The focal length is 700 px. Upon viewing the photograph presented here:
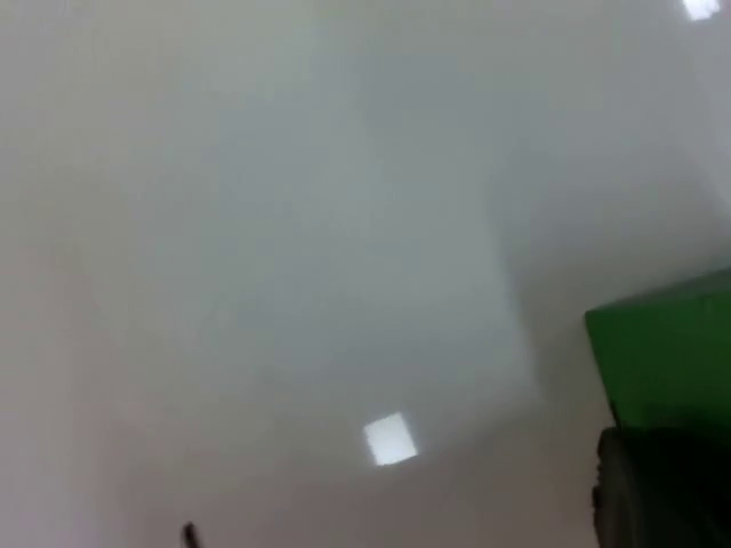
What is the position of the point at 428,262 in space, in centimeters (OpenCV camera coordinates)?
(1.1, -0.5, 13.4)

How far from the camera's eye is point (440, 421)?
0.427 feet

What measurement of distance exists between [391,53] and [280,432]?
7.5cm

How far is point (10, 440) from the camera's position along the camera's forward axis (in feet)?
0.362

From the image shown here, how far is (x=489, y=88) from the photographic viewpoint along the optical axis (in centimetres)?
14.2

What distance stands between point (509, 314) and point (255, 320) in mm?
50

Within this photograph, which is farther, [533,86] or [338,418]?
[533,86]

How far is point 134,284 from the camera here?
11.8cm

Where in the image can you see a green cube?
[668, 357]

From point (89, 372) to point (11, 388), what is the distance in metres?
0.011

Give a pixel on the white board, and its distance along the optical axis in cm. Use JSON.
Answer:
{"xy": [286, 250], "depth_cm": 12.6}

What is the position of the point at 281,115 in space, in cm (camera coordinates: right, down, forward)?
(-1.6, -3.1, 12.9)

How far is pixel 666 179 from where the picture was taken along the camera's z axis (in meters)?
0.151

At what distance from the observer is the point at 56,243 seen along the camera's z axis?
116 mm

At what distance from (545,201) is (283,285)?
0.057 meters

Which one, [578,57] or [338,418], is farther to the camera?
[578,57]

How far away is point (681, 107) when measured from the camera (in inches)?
6.11

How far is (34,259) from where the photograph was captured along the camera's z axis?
11.5 centimetres

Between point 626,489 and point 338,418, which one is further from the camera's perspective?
point 338,418
